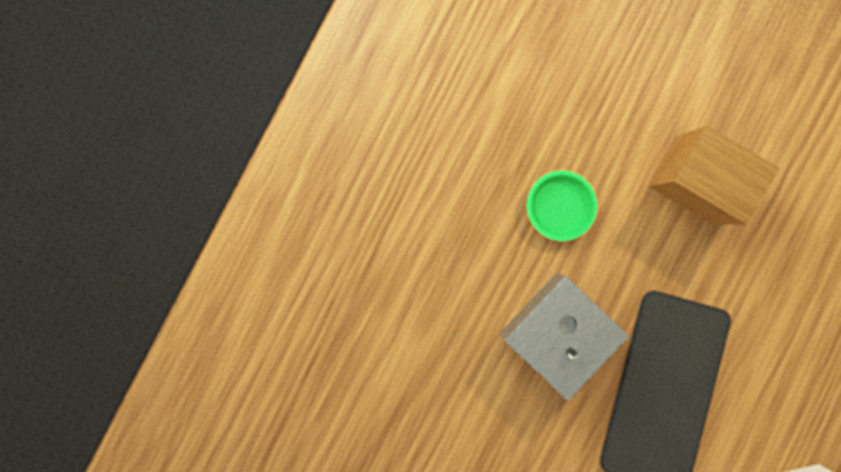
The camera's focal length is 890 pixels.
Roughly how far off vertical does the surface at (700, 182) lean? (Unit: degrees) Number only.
89
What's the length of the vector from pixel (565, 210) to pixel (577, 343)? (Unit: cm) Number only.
11.6
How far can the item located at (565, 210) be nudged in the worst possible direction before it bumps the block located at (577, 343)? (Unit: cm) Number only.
2.8
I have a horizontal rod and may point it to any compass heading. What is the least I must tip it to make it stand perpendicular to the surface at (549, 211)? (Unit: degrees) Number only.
90
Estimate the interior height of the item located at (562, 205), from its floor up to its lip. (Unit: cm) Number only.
1.2
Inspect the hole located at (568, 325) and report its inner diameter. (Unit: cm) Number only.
1.5
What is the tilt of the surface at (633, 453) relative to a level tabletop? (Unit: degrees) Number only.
0
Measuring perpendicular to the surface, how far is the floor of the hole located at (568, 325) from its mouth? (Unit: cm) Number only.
0.9
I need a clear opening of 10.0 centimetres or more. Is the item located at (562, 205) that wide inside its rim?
no
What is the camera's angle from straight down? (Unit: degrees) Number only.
1
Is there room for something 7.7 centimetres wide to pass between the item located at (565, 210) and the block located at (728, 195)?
no
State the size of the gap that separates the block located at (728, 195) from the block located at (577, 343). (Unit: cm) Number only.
10.9
